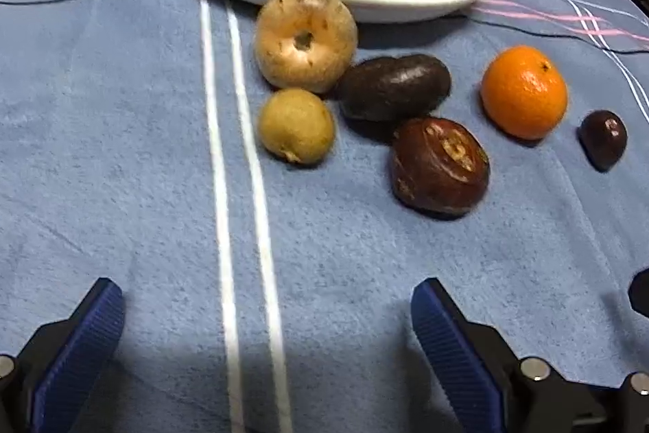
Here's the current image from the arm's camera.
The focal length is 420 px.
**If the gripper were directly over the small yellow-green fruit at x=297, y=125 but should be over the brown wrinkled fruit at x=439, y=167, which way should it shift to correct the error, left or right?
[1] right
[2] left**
[1]

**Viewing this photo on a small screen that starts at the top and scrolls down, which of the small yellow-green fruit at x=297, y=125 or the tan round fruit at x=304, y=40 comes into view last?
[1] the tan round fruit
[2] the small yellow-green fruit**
[2]

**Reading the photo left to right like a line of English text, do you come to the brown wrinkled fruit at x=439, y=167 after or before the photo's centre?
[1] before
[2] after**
[2]

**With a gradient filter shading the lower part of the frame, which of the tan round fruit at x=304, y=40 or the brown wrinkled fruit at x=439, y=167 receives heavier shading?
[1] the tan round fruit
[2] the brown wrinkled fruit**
[2]

